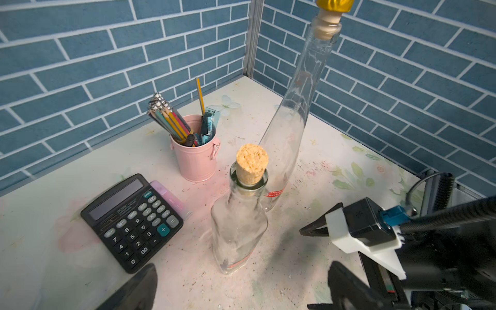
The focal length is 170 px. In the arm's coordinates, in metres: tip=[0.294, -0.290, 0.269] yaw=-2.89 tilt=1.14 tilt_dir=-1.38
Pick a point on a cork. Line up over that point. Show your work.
Cork: at (252, 157)
Spot straight below the gripper: (223, 298)
Error right in the picture ≈ 0.004 m
Error up in the picture ≈ 0.057 m
Picture right, in the arm's axes = (cos(yaw), sin(yaw)) = (cos(-2.89), sin(-2.89)) = (-0.969, -0.249)
Picture up, in the arm's axes = (-sin(yaw), cos(yaw)) = (0.249, -0.969)
Move = error right · picture right + error up · picture up = 0.004 · (-0.969, -0.249) + 0.057 · (0.249, -0.969) = (0.010, -0.056) m
Goal = tip + move = (0.294, -0.290) + (0.010, -0.056) = (0.304, -0.346) m
Length of the move = √(0.010² + (-0.056)²) = 0.057 m
Already lined up (within 0.02 m)? 0.057 ≥ 0.02, so no
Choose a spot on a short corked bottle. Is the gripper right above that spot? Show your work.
Short corked bottle: at (240, 223)
Spot straight below the gripper: (223, 298)
Error right in the picture ≈ 0.006 m
Error up in the picture ≈ 0.046 m
Picture right, in the arm's axes = (cos(yaw), sin(yaw)) = (cos(-2.89), sin(-2.89)) = (-0.969, -0.249)
Picture up, in the arm's axes = (-sin(yaw), cos(yaw)) = (0.249, -0.969)
Move = error right · picture right + error up · picture up = 0.006 · (-0.969, -0.249) + 0.046 · (0.249, -0.969) = (0.006, -0.046) m
Goal = tip + move = (0.294, -0.290) + (0.006, -0.046) = (0.300, -0.336) m
Length of the move = √(0.006² + (-0.046)²) = 0.046 m
Lined up (within 0.02 m)? 0.046 ≥ 0.02, so no
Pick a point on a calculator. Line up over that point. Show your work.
Calculator: at (131, 217)
Spot straight below the gripper: (223, 298)
Error right in the picture ≈ -0.184 m
Error up in the picture ≈ 0.114 m
Picture right, in the arm's axes = (cos(yaw), sin(yaw)) = (cos(-2.89), sin(-2.89)) = (-0.969, -0.249)
Picture up, in the arm's axes = (-sin(yaw), cos(yaw)) = (0.249, -0.969)
Move = error right · picture right + error up · picture up = -0.184 · (-0.969, -0.249) + 0.114 · (0.249, -0.969) = (0.207, -0.065) m
Goal = tip + move = (0.294, -0.290) + (0.207, -0.065) = (0.501, -0.355) m
Length of the move = √(0.207² + (-0.065)²) = 0.217 m
Already lined up (within 0.02 m)? 0.217 ≥ 0.02, so no
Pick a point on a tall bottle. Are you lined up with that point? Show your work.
Tall bottle: at (281, 139)
Spot straight below the gripper: (223, 298)
Error right in the picture ≈ 0.063 m
Error up in the picture ≈ 0.159 m
Picture right, in the arm's axes = (cos(yaw), sin(yaw)) = (cos(-2.89), sin(-2.89)) = (-0.969, -0.249)
Picture up, in the arm's axes = (-sin(yaw), cos(yaw)) = (0.249, -0.969)
Move = error right · picture right + error up · picture up = 0.063 · (-0.969, -0.249) + 0.159 · (0.249, -0.969) = (-0.021, -0.170) m
Goal = tip + move = (0.294, -0.290) + (-0.021, -0.170) = (0.273, -0.460) m
Length of the move = √((-0.021)² + (-0.170)²) = 0.171 m
Lined up (within 0.02 m)? 0.171 ≥ 0.02, so no
